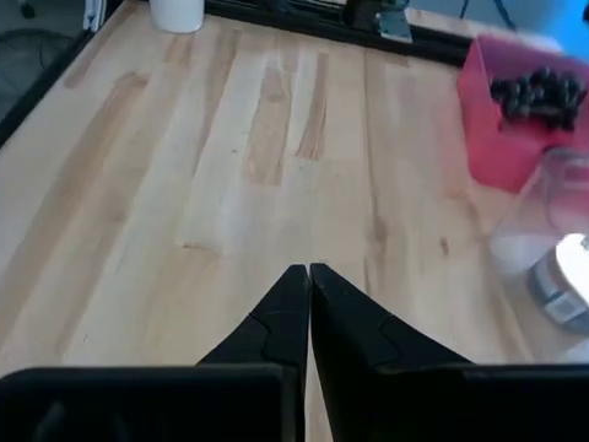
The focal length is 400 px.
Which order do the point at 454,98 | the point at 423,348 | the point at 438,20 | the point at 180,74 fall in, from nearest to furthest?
the point at 423,348 < the point at 180,74 < the point at 454,98 < the point at 438,20

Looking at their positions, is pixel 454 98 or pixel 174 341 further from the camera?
pixel 454 98

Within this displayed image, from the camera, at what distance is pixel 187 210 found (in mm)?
371

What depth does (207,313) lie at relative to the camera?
31.3 cm

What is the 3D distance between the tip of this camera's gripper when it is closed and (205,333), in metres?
0.219

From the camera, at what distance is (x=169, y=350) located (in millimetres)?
290

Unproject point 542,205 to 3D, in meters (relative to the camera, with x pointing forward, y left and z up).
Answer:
(0.342, -0.208, 0.013)

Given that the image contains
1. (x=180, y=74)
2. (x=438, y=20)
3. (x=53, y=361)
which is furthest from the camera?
(x=438, y=20)

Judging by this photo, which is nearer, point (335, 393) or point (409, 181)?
point (335, 393)

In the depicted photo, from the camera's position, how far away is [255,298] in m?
0.330

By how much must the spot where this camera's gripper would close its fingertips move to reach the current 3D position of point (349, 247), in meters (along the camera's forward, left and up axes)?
(0.272, -0.045, -0.007)

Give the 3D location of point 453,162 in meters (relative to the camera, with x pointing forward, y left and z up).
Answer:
(0.492, -0.192, 0.071)

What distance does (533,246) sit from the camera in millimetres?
428

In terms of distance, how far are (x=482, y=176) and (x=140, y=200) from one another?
37.7 centimetres

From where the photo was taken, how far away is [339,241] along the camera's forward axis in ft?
1.257

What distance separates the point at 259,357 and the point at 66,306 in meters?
0.291

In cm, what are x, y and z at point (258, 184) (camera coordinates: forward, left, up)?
(40.8, 3.7, 3.7)

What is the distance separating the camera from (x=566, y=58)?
1.885ft

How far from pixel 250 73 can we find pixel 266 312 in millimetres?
503

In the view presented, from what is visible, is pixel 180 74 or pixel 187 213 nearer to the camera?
pixel 187 213

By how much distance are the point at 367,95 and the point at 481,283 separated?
29.2 cm

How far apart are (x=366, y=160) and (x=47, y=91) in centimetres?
36.9

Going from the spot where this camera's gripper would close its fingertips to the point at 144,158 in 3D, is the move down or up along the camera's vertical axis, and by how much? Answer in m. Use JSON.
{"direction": "up", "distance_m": 0.081}

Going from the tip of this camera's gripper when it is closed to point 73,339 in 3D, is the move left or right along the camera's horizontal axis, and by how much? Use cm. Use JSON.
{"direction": "left", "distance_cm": 16.6}

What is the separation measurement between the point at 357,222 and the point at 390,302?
0.287 ft

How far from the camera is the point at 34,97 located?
0.423 m

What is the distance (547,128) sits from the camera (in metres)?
0.567
